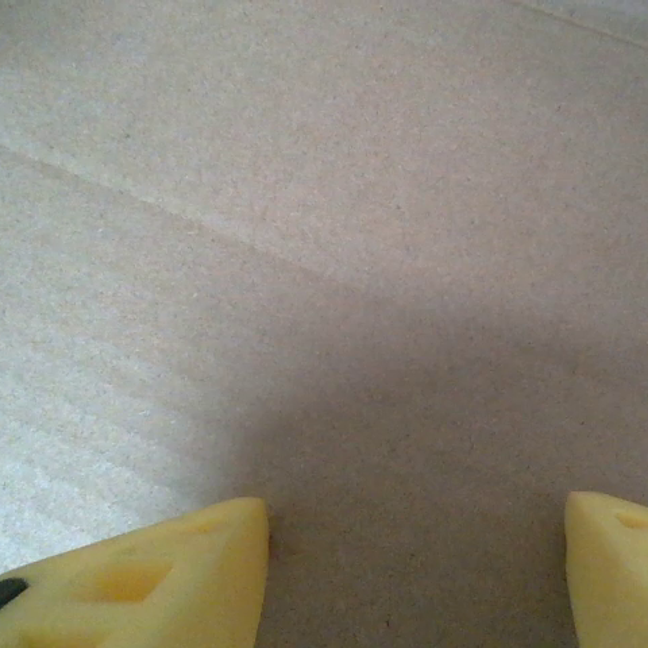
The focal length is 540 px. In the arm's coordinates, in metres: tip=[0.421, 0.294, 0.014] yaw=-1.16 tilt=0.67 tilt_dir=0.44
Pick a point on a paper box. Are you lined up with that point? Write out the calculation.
Paper box: pixel (404, 270)
Where the gripper would land if lowered straight down: (415, 523)
Gap right in the image: about -0.002 m
Gap up in the image: about 0.046 m
Image right, in the arm's axes = (cos(yaw), sin(yaw)) = (cos(-1.16), sin(-1.16)) = (0.399, -0.917)
Image up, in the arm's axes = (-sin(yaw), cos(yaw)) = (0.917, 0.399)
Move = gap right * image right + gap up * image up = -0.002 * (0.399, -0.917) + 0.046 * (0.917, 0.399) = (0.041, 0.020) m
Goal = tip + move = (0.421, 0.294) + (0.041, 0.020) = (0.462, 0.314) m
Distance to move = sqrt(0.041^2 + 0.020^2) = 0.046 m
Lined up (within 0.02 m)? 0.046 >= 0.02, so no
